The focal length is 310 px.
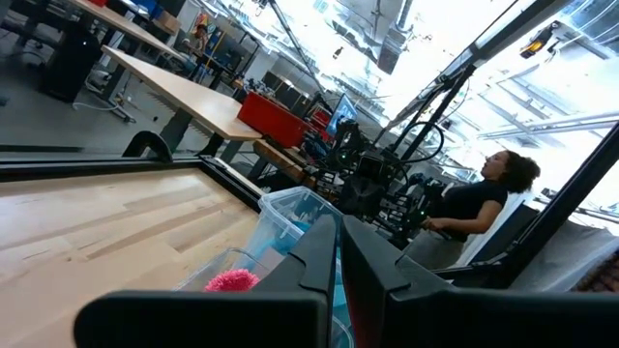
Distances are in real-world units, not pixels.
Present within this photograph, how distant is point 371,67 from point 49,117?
167.41 inches

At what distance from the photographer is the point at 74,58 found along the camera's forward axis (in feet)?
8.917

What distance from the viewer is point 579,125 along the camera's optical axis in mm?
3595

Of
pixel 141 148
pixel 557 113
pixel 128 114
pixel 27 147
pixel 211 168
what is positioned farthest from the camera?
pixel 557 113

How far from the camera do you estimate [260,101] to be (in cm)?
210.9

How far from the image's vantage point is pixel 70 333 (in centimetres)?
26.0

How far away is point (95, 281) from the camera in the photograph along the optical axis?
1.041 ft

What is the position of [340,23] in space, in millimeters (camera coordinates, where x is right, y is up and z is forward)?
(479, 2489, 5066)

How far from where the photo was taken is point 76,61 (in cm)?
272.8

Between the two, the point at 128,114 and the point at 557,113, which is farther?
the point at 557,113

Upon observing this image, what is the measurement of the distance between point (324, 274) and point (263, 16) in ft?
19.101

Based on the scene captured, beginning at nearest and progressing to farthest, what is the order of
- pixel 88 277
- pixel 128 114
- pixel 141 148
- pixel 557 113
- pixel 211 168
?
pixel 88 277, pixel 141 148, pixel 211 168, pixel 128 114, pixel 557 113

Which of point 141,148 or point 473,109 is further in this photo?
point 473,109

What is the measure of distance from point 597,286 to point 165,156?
3.310 m

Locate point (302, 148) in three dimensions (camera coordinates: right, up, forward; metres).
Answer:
(-0.074, 0.228, 2.516)

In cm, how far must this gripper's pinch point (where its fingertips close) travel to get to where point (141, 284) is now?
33.2

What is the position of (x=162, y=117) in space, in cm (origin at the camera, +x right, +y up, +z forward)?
(-180.5, 71.7, 376.4)

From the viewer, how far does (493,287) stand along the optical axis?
701 mm

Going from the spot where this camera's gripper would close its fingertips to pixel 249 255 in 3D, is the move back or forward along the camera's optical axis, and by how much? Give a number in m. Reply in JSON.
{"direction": "forward", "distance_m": 0.256}

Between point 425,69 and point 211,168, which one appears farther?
point 425,69

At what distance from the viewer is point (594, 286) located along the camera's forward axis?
2498mm

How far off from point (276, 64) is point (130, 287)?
17.512ft

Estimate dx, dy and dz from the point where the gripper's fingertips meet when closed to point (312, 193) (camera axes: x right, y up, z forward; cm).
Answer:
(-0.8, -1.2, 46.7)

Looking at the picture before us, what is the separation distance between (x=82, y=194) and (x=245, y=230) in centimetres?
29.5

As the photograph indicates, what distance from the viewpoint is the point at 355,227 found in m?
0.092

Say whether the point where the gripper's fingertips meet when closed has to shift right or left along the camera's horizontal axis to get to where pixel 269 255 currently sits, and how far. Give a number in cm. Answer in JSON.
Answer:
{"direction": "left", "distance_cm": 5.9}

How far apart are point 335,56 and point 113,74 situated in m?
3.228
